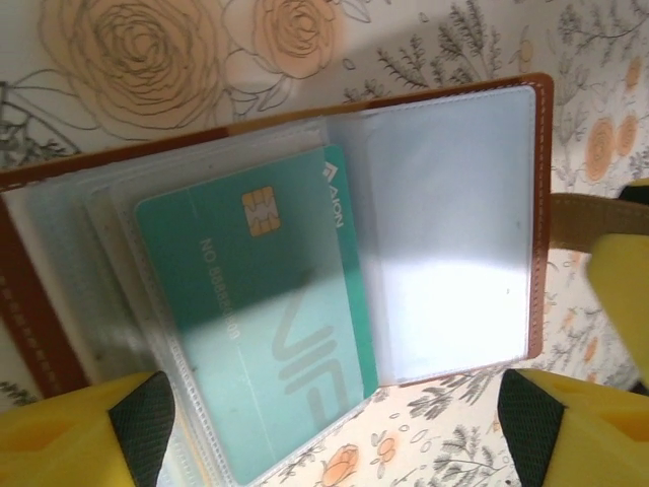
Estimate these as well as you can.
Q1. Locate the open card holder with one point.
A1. (455, 223)

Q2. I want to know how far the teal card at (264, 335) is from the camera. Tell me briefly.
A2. Around 4.1 in.

